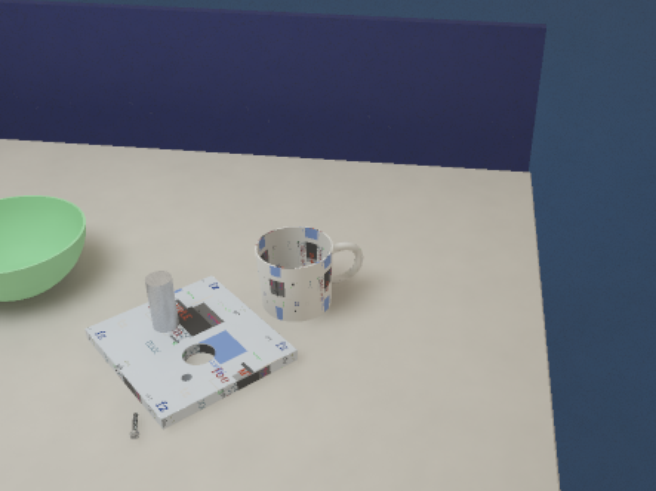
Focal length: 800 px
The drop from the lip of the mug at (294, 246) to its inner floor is 7.4 centimetres.
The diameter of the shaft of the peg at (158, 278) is 2.9 centimetres.
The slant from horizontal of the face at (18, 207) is 76°.
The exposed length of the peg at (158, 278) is 6.5 centimetres.
